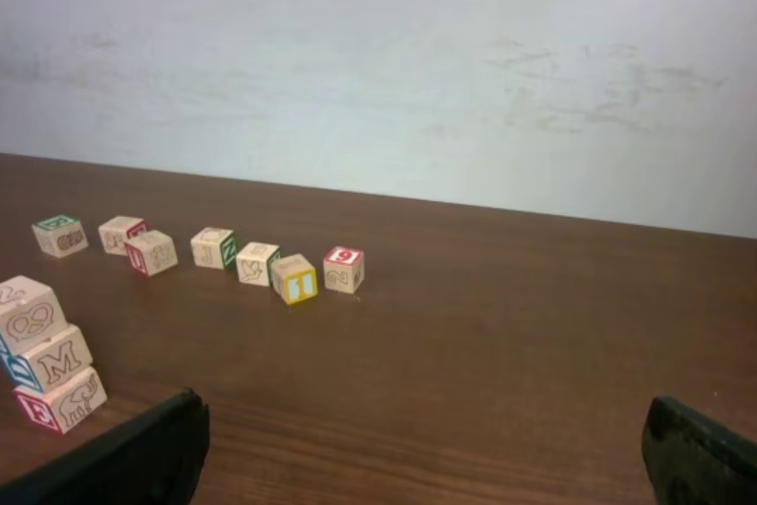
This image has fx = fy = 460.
Exercise: find the lateral displacement from the fingertips to the tower seen at column 41, row 356. Measure in centimeters. Use a full sentence. Measured left/right from the fingertips, the tower seen at column 41, row 356 sits 22.1 cm to the left.
Need depth of the tower seen at column 41, row 356 from the camera. Measure in centimeters. Use a full sentence. Seen from the camera, the tower seen at column 41, row 356 lies at a depth of 26.1 cm.
